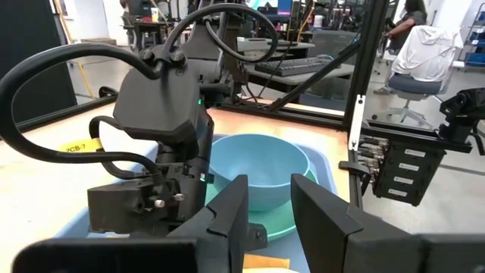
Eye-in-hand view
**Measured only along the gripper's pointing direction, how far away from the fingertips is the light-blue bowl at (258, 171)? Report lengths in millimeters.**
252 mm

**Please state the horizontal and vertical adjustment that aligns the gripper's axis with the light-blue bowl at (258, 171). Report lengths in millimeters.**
11 mm right, 125 mm down

